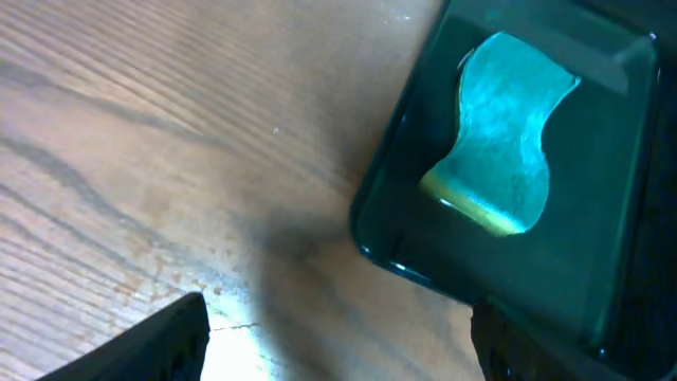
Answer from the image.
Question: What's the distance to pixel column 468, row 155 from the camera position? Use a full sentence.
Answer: The scene depth at pixel column 468, row 155 is 20.6 centimeters.

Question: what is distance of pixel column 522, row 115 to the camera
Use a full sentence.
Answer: The estimated depth of pixel column 522, row 115 from the camera is 21.1 centimeters.

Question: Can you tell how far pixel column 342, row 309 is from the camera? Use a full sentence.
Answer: The camera sees pixel column 342, row 309 at a depth of 19.8 centimeters.

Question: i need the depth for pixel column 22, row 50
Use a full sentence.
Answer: The distance from the camera to pixel column 22, row 50 comes out to 21.2 centimeters.

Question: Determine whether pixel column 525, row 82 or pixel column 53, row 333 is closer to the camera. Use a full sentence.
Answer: Comparing how far pixel column 525, row 82 and pixel column 53, row 333 are from the camera, the nearer is pixel column 53, row 333.

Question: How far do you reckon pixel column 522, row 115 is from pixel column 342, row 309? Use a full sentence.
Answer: Measured in 3D, the distance from pixel column 522, row 115 to pixel column 342, row 309 is 16.0 centimeters.

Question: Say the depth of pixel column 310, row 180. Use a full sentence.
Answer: Pixel column 310, row 180 has a depth from the camera of 21.5 centimeters.

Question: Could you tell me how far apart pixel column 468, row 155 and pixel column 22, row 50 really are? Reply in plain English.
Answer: Straight-line distance, pixel column 468, row 155 to pixel column 22, row 50: 28.2 centimeters.

